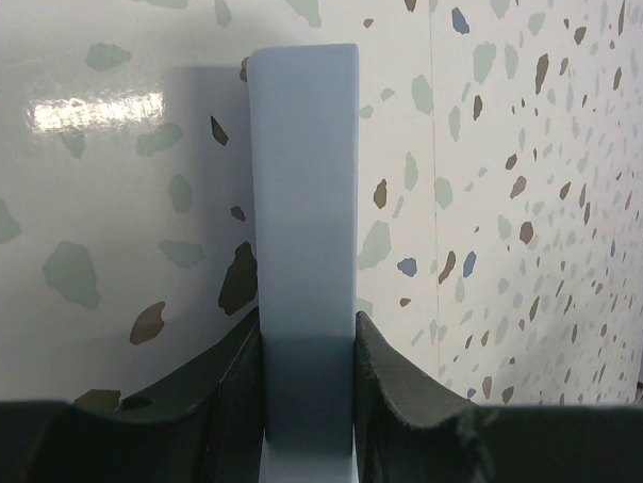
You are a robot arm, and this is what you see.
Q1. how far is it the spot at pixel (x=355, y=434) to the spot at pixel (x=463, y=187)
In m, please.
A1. About 0.145m.

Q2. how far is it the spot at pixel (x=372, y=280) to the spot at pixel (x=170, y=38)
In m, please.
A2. About 0.122m.

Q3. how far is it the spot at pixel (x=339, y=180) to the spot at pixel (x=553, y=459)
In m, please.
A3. About 0.084m.

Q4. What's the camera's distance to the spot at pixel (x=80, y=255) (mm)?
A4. About 112mm.

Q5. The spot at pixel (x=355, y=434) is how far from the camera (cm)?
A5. About 12.8cm.

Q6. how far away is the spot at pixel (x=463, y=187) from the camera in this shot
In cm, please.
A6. About 22.1cm.

